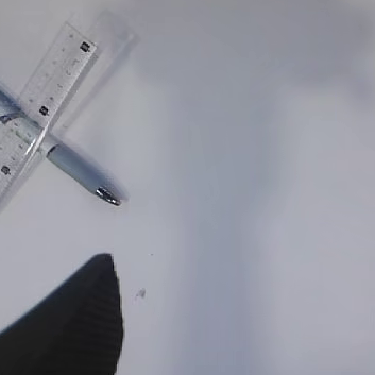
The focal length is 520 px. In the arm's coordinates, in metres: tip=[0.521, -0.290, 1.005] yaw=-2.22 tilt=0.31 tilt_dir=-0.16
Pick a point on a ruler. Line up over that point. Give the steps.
Ruler: at (58, 72)
Going straight down, the gripper lands at: (288, 147)
Error right in the image ≈ -0.143 m
Error up in the image ≈ 0.046 m
Image right, in the arm's axes = (cos(yaw), sin(yaw)) = (cos(-2.22), sin(-2.22)) = (-0.605, -0.797)
Image up, in the arm's axes = (-sin(yaw), cos(yaw)) = (0.797, -0.605)
Move = error right × image right + error up × image up = -0.143 × (-0.605, -0.797) + 0.046 × (0.797, -0.605) = (0.123, 0.086) m
Target = tip + move = (0.521, -0.290) + (0.123, 0.086) = (0.644, -0.204) m
Length of the move = √(0.123² + 0.086²) = 0.150 m
Lined up already (within 0.02 m)? 0.150 ≥ 0.02, so no
